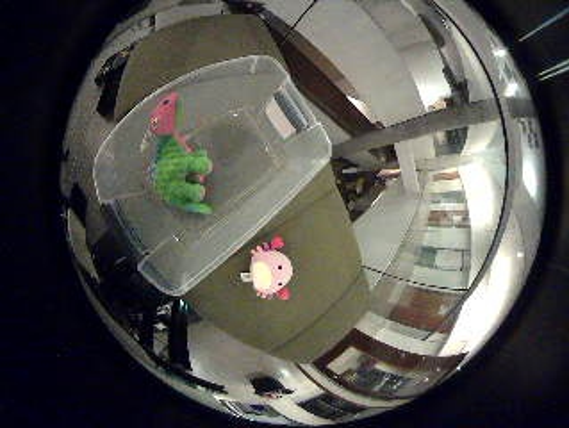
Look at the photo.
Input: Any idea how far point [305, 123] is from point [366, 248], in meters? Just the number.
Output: 3.225
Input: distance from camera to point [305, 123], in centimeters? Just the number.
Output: 26.0
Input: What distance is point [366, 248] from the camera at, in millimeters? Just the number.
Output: 2734
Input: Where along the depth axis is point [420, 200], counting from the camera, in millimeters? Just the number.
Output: 2986
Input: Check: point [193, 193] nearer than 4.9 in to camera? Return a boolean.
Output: false
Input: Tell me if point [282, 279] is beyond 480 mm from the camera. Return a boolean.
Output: false
